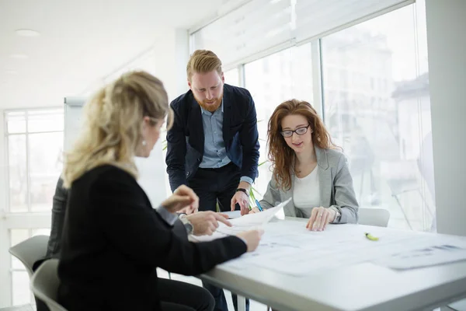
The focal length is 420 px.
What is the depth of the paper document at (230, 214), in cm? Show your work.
Edge pixels: (222, 213), (240, 211)
Actual size across the line of sight ≈ 9.5 cm
Apparent size = sqrt((240 - 222)^2 + (213 - 211)^2) = 18 px
Distance from the camera = focal length * actual size / apparent size = 420 * 9.5 / 18 = 221.7 cm
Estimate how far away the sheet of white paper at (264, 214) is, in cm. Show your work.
Edge pixels: (230, 222), (291, 199)
Actual size across the line of sight ≈ 25.9 cm
Apparent size = sqrt((291 - 230)^2 + (222 - 199)^2) = 65 px
Distance from the camera = focal length * actual size / apparent size = 420 * 25.9 / 65 = 167.4 cm
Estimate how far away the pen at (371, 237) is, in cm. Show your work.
Edge pixels: (364, 233), (377, 240)
Actual size across the line of sight ≈ 4.9 cm
Apparent size = sqrt((377 - 364)^2 + (240 - 233)^2) = 15 px
Distance from the camera = focal length * actual size / apparent size = 420 * 4.9 / 15 = 137.2 cm
